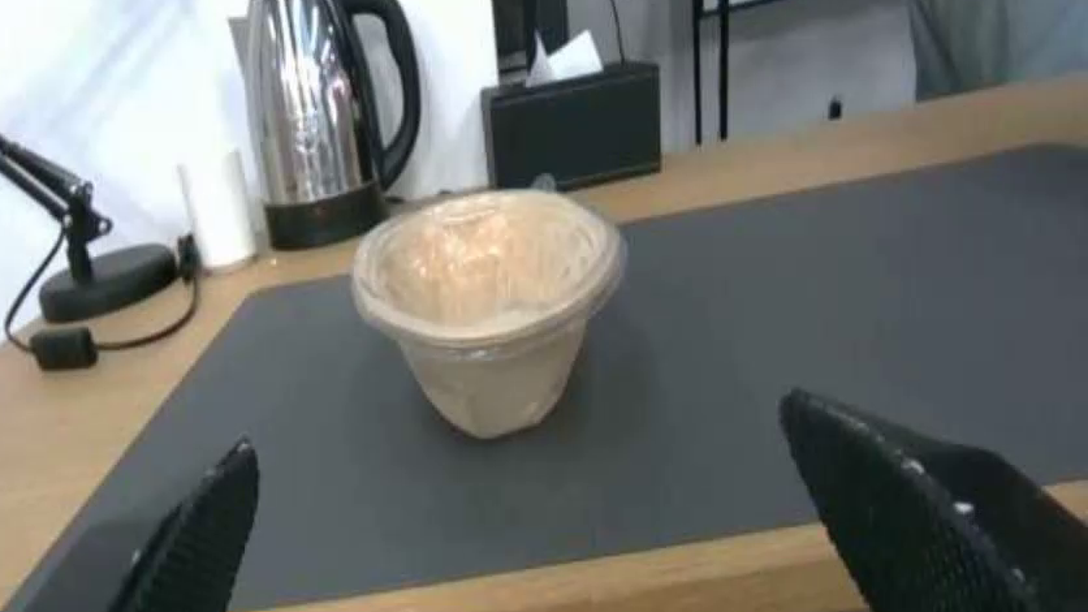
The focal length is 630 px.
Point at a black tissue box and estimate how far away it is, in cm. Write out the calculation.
Pixel: (587, 132)
Edge pixels: (487, 146), (659, 114)
Size in pixels = √((659 - 487)² + (146 - 114)²) = 175 px
Real size ≈ 19.9 cm
Depth = focal length × real size / size in pixels = 630 × 19.9 / 175 = 71.6 cm
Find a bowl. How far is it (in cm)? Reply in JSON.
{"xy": [487, 284], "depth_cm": 41.1}
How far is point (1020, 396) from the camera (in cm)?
27.4
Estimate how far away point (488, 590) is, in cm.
23.0
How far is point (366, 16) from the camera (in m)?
0.740
